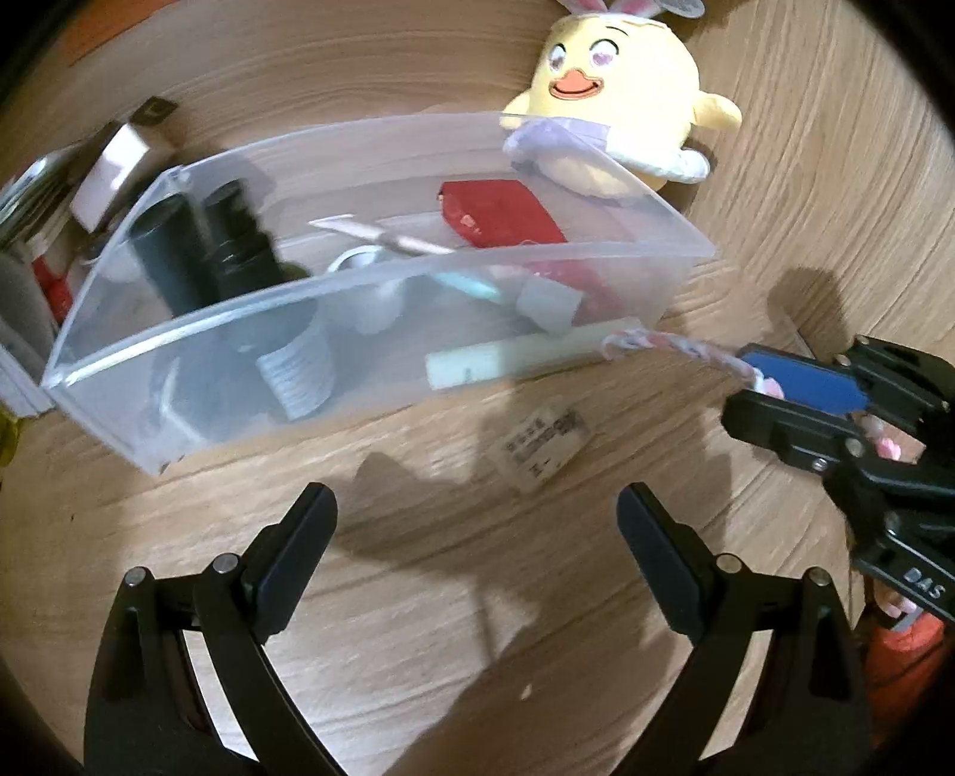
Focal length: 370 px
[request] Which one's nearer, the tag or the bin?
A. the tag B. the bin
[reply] B
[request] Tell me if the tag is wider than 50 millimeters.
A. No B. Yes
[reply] A
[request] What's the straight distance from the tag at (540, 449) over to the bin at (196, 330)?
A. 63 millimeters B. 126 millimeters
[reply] B
